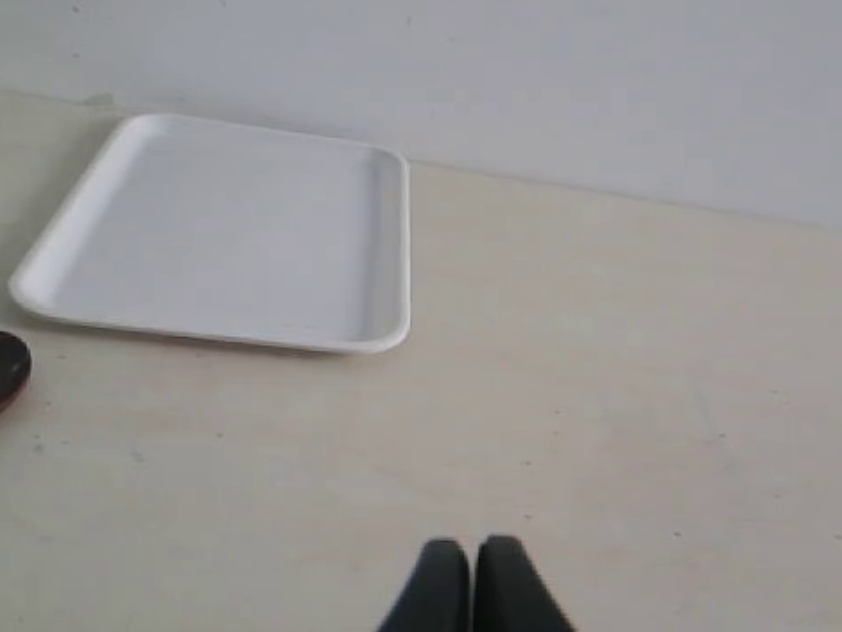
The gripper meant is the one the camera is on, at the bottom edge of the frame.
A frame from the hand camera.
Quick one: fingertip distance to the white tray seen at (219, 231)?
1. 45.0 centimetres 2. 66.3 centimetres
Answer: 1.
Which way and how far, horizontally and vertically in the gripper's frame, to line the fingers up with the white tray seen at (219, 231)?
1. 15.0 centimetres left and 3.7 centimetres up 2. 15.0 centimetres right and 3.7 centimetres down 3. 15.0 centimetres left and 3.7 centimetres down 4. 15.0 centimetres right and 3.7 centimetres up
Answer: 3.
